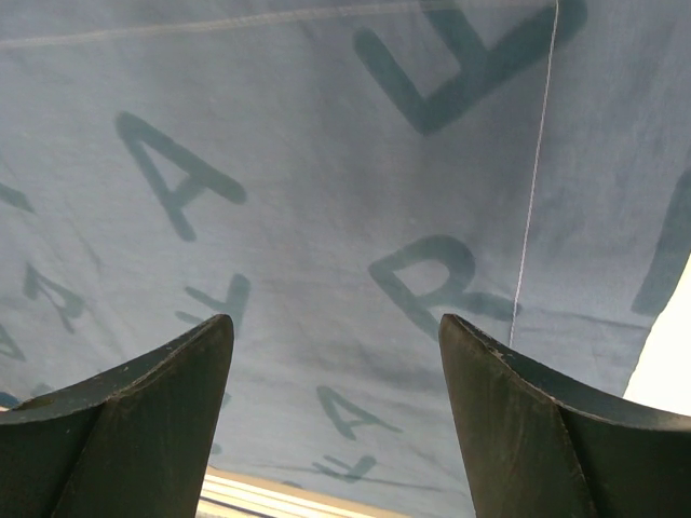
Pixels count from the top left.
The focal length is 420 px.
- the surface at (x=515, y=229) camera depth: 152 mm.
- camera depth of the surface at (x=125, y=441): 75 mm.
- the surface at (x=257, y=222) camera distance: 185 mm.
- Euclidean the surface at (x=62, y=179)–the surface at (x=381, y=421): 219 mm.
